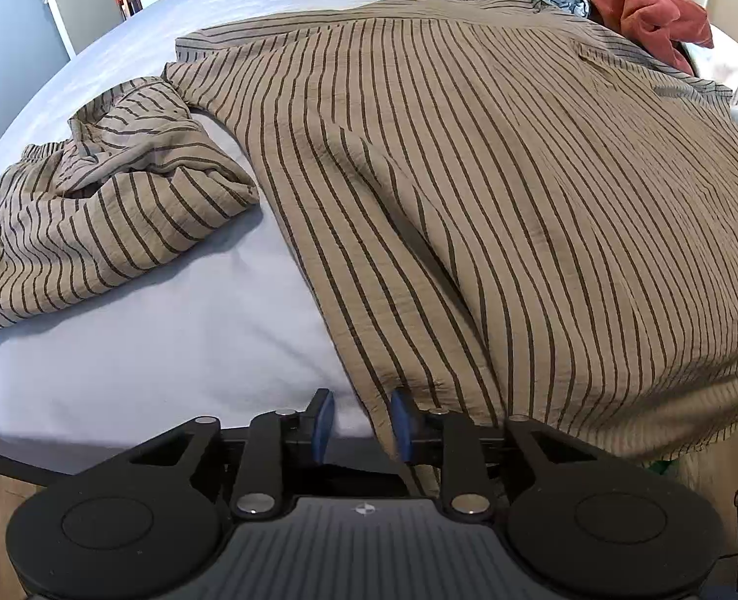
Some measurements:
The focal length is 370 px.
<question>Need to know the nearer one: the striped shirt near (485, 188) or the bed near (166, 325).</question>
<answer>the bed</answer>
<question>Which one is more distant from the lens: the point at (523, 228) or the point at (594, 341)?</question>
<answer>the point at (523, 228)</answer>
<question>From where this photo was taken, how far away is the point at (102, 250)?</question>
<answer>16.1 cm</answer>
